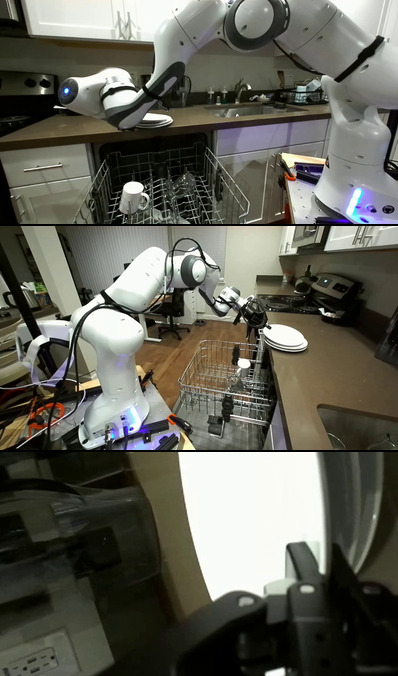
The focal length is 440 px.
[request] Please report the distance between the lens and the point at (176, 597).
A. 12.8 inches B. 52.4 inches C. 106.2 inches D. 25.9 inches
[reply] D
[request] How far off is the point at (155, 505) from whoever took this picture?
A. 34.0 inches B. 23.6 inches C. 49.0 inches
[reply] B
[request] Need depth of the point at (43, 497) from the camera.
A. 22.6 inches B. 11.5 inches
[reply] A
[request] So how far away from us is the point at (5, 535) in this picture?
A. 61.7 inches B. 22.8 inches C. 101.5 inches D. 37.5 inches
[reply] B
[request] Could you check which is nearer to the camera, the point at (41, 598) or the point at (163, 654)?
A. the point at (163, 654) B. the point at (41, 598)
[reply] A
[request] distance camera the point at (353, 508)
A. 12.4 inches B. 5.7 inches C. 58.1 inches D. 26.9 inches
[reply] B
